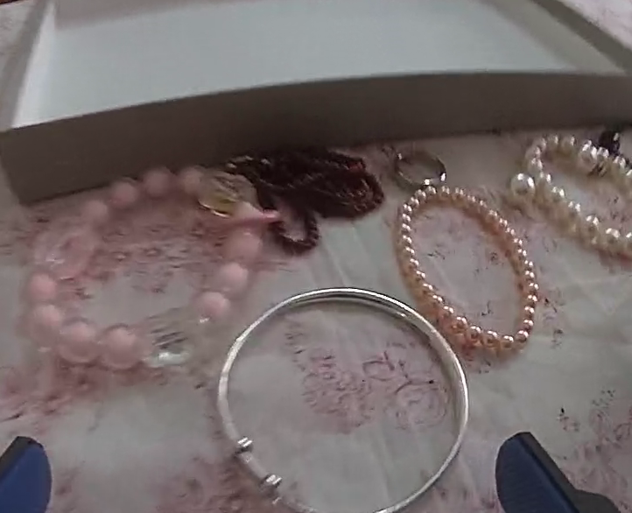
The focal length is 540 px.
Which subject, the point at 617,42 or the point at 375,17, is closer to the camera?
the point at 617,42

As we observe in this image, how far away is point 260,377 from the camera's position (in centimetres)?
14.8

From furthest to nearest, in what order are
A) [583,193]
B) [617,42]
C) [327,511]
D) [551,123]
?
[617,42]
[551,123]
[583,193]
[327,511]

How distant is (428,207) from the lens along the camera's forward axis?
202 millimetres

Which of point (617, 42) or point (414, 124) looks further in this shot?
point (617, 42)

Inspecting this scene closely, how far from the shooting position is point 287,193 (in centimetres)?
19.5

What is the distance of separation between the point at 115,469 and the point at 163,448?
0.046ft

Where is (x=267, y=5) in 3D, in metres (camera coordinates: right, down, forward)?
(-0.030, -0.166, 0.328)

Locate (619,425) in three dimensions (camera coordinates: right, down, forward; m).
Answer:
(0.095, 0.050, 0.142)

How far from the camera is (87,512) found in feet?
0.381

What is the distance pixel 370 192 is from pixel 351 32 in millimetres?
150

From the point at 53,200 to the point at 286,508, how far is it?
14.6cm

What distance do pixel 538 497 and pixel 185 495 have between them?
8.4 centimetres

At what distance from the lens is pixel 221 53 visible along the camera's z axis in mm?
276

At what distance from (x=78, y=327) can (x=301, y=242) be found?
78mm

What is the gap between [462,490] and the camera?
0.128 metres

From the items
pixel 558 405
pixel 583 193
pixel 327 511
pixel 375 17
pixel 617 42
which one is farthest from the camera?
pixel 375 17

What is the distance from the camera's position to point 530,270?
17.8 cm

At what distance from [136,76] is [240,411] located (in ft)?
0.633

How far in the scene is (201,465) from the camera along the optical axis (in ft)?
0.422

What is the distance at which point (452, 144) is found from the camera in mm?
231

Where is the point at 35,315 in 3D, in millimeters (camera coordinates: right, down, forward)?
(-86, 17, 149)

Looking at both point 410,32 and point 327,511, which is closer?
point 327,511
